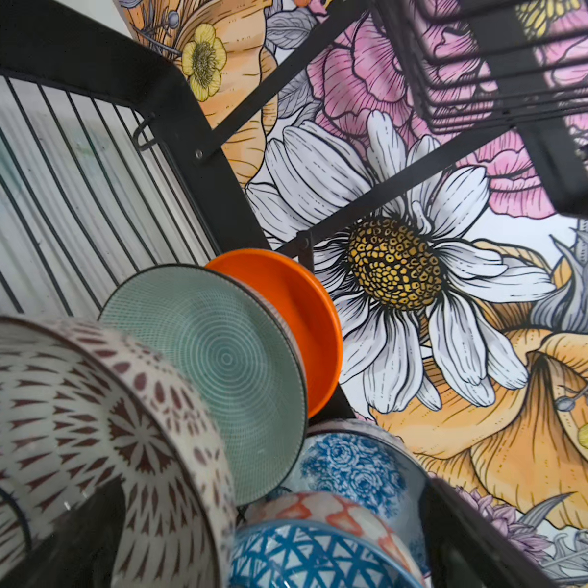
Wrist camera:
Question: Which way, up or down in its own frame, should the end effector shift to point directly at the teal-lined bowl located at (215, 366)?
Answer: down

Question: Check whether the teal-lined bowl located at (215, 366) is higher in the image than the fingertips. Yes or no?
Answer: yes

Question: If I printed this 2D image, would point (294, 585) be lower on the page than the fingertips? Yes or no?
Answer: yes

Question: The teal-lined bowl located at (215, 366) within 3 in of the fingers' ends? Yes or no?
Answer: no

